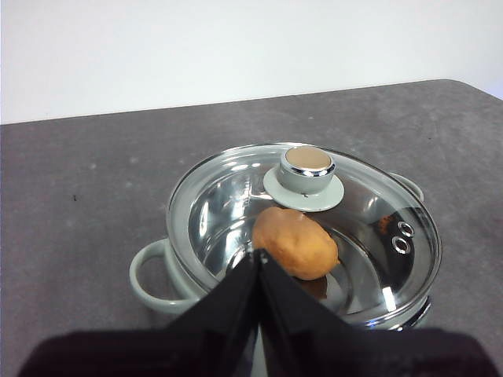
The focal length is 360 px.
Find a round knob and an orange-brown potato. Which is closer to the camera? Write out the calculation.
Round knob: at (306, 169), depth ≈ 28.4 cm
Orange-brown potato: at (294, 239), depth ≈ 31.5 cm
Comparison: 28.4 < 31.5
Closer to the camera: round knob
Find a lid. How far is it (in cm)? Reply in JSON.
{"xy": [381, 227], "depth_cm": 37.0}
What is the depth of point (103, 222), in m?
0.496
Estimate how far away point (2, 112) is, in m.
0.677
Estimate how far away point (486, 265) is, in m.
0.476
